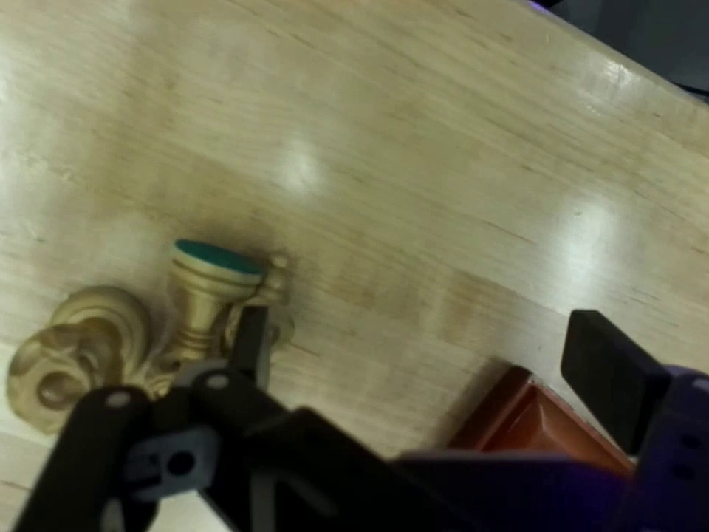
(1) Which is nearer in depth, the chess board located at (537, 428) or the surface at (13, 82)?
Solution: the surface at (13, 82)
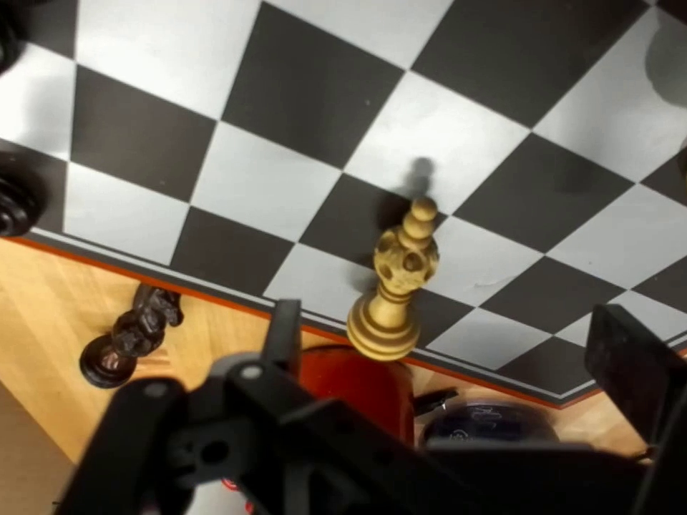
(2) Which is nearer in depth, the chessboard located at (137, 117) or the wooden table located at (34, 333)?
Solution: the chessboard
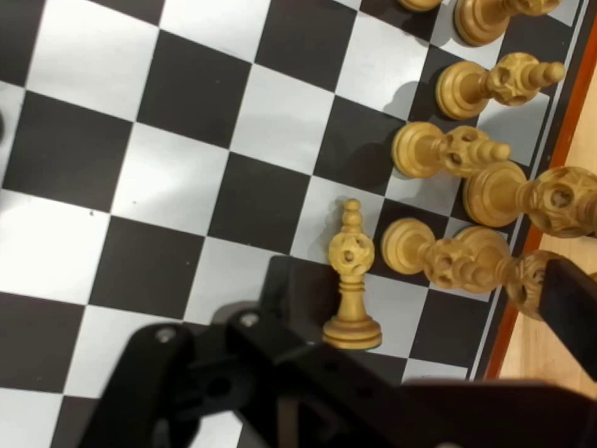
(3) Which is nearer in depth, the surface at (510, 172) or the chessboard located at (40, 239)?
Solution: the chessboard located at (40, 239)
